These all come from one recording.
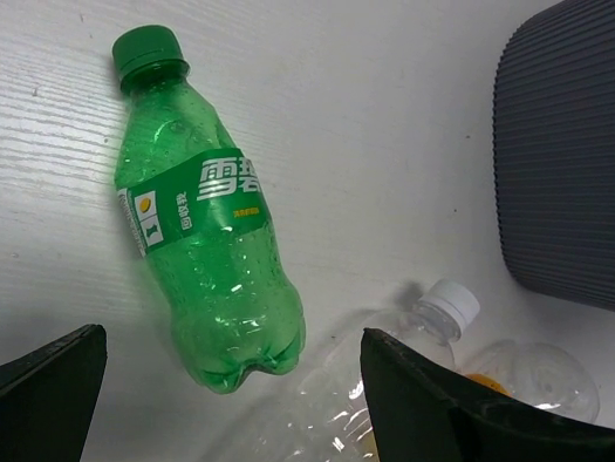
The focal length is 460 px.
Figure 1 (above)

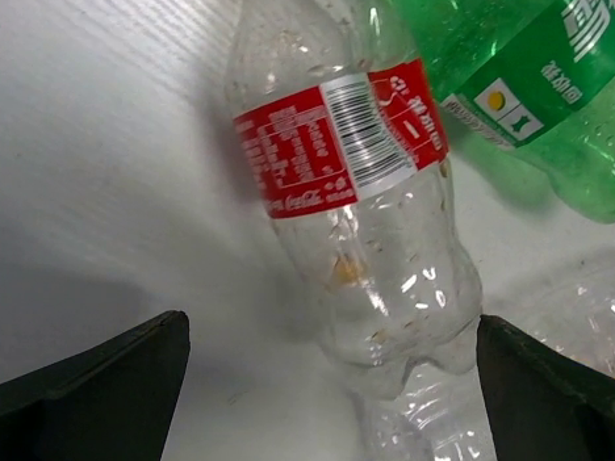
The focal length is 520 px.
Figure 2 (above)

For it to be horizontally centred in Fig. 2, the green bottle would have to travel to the left.
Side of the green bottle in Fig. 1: left.
